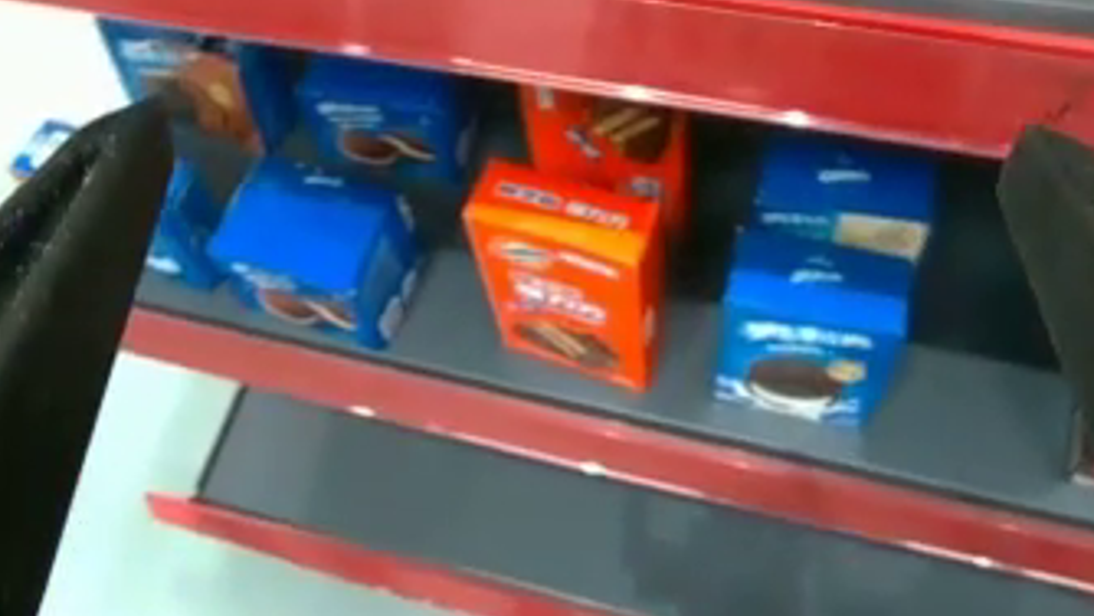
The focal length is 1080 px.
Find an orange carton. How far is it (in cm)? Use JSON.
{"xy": [561, 234], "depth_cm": 58.0}
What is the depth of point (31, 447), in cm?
9.1
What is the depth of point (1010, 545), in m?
0.655
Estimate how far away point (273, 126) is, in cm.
83.4
